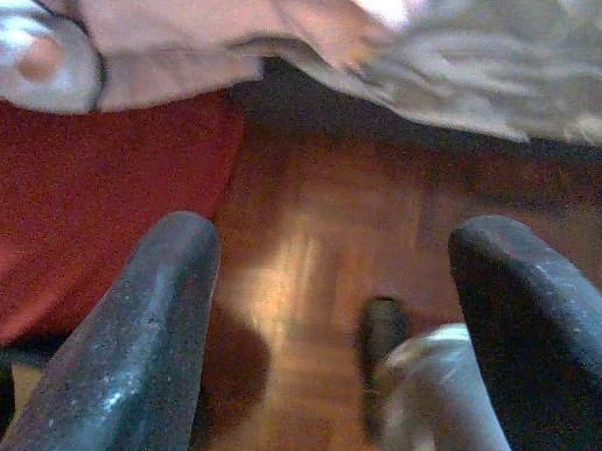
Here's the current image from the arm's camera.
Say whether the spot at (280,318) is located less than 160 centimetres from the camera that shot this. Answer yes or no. Yes
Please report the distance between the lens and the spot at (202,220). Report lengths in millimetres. 97 millimetres
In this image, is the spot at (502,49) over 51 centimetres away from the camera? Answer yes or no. No
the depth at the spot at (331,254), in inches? 27.3 inches
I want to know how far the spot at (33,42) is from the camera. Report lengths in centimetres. 30.6 centimetres
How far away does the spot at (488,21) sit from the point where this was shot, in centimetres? 31.6 centimetres
